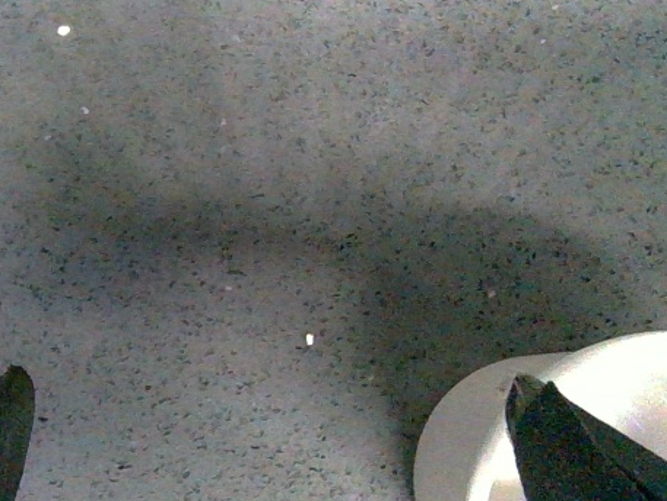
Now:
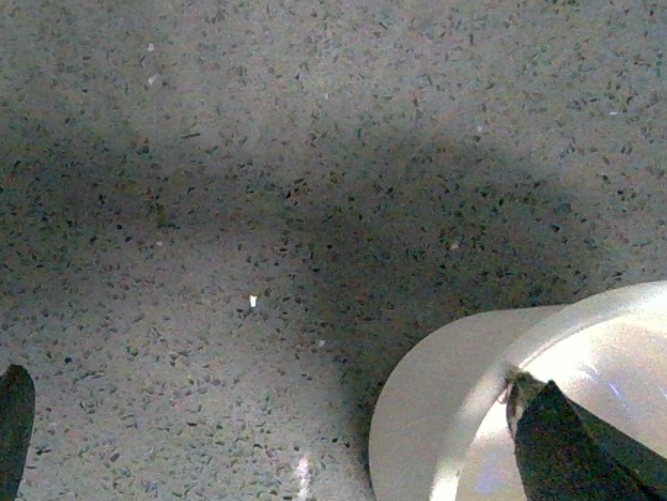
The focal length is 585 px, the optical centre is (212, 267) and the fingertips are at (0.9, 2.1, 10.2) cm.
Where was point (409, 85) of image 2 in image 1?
[448, 153]
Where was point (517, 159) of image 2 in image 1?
[548, 218]
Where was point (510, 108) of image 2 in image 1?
[540, 173]
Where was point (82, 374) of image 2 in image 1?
[160, 400]
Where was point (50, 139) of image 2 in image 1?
[137, 198]
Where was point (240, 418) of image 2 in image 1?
[297, 443]
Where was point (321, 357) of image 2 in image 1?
[371, 391]
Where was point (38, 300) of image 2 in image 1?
[124, 334]
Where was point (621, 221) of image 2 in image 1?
[648, 273]
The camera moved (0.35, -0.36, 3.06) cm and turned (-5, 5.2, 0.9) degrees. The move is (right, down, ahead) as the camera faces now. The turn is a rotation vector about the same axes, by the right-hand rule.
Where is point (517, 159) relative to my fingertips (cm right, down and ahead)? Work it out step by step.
Match in image 1: (548, 218)
Lens distortion: small
Corrected for the turn = (548, 218) rotated by (5, -5.2, -0.9) degrees = (483, 165)
Parallax in x = 483 - 517 = -34 px
Pixels from centre = 483 - 212 = 271 px
Depth = (focal length × move right - pixels from centre × move ahead) / parallax = (585 × 0.35 - 271 × 3.06) / (-34) = (204.75 - 829.26) / (-34) = -624.51 / (-34) = 18.4 cm
Right of the camera = (x - centre x) × depth / focal length = (517 - 212) × 18.4 / 585 = 9.6 cm
Down from the camera = (y - centre y) × depth / focal length = (159 - 267) × 18.4 / 585 = -3.4 cm
From the fingertips = (right, down, depth) - fingertips = (9.6, -3.4, 18.4) - (0.9, 2.1, 10.2) = (8.7, -5.5, 8.2) cm
Between the fingers? no
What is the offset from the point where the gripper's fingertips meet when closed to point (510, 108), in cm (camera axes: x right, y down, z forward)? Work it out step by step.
Match in image 1: (540, 173)
Lens distortion: small
Corrected for the turn = (540, 173) rotated by (5, -5.2, -0.9) degrees = (477, 121)
Parallax in x = 477 - 510 = -33 px
Pixels from centre = 477 - 212 = 265 px
Depth = (focal length × move right - pixels from centre × move ahead) / parallax = (585 × 0.35 - 265 × 3.06) / (-33) = (204.75 - 810.9) / (-33) = -606.15 / (-33) = 18.4 cm
Right of the camera = (x - centre x) × depth / focal length = (510 - 212) × 18.4 / 585 = 9.4 cm
Down from the camera = (y - centre y) × depth / focal length = (108 - 267) × 18.4 / 585 = -5.0 cm
From the fingertips = (right, down, depth) - fingertips = (9.4, -5.0, 18.4) - (0.9, 2.1, 10.2) = (8.5, -7.1, 8.2) cm
Between the fingers? no
